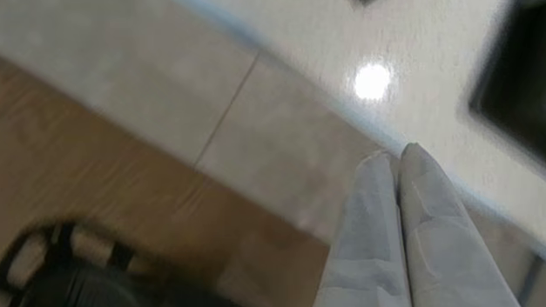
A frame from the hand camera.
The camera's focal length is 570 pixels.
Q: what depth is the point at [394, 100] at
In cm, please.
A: 50.6 cm or so.
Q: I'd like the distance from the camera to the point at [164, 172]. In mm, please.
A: The camera is 1306 mm from the point at [164, 172].
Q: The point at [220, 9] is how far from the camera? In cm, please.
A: Approximately 45.7 cm.
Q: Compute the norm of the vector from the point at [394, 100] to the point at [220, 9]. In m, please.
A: About 0.168 m apart.
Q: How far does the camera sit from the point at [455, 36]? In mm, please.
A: 530 mm.
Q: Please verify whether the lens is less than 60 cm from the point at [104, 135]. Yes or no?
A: No.
